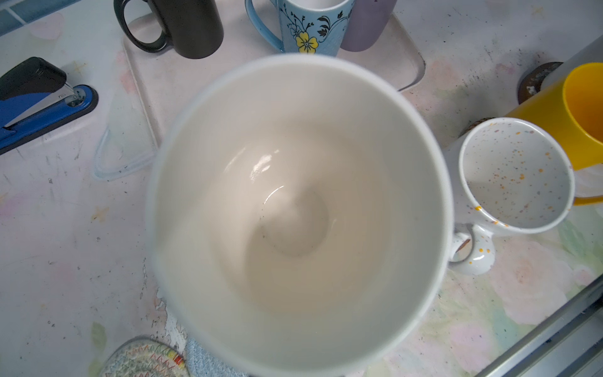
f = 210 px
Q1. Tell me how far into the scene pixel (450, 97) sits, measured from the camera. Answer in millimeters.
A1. 302 mm

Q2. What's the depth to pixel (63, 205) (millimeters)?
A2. 268 mm

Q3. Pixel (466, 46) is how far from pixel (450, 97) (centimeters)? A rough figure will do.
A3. 9 cm

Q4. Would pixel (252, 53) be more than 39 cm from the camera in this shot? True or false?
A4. false

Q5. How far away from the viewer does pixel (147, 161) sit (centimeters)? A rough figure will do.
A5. 28 cm

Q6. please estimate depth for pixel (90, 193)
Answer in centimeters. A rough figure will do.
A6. 27 cm

